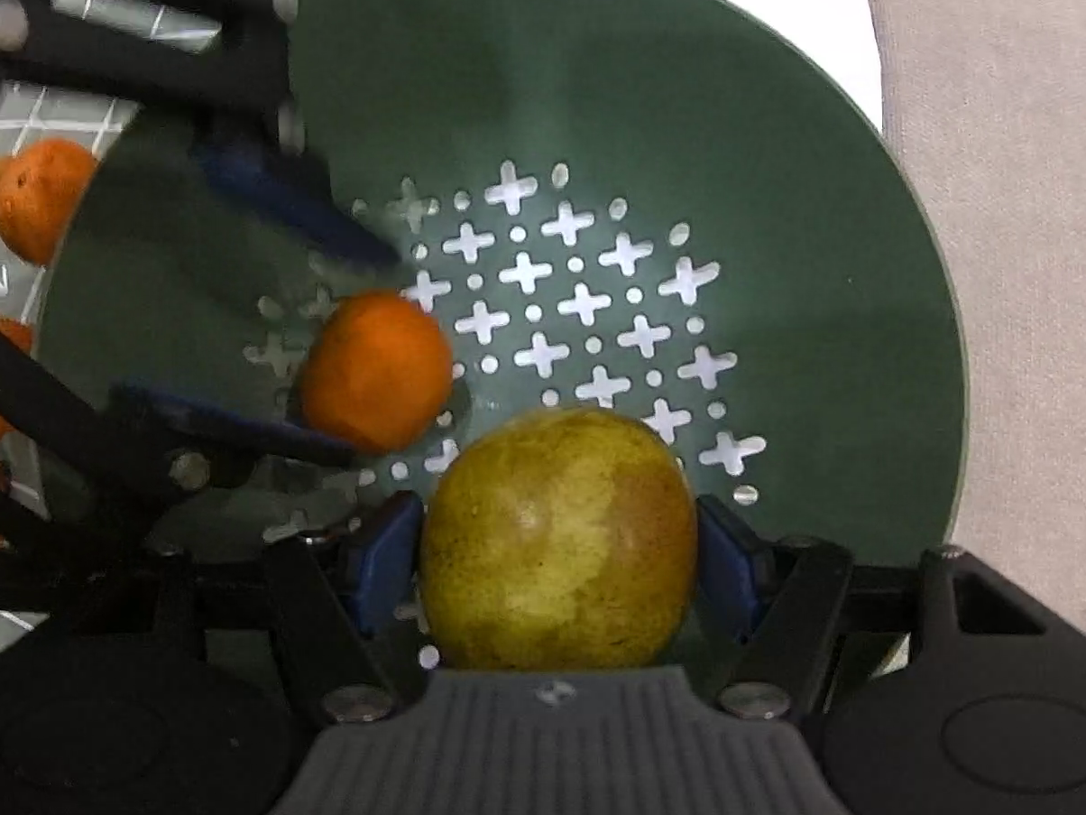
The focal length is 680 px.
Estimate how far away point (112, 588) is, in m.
0.072
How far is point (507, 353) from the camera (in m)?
0.201
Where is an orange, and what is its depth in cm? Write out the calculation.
Pixel: (375, 380)
Edge pixels: (318, 339), (441, 409)
Size in the image = √((441 - 318)² + (409 - 339)²) = 142 px
True size ≈ 3.5 cm
Distance = focal length × true size / size in the image = 680 × 3.5 / 142 = 16.8 cm
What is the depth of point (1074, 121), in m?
0.235
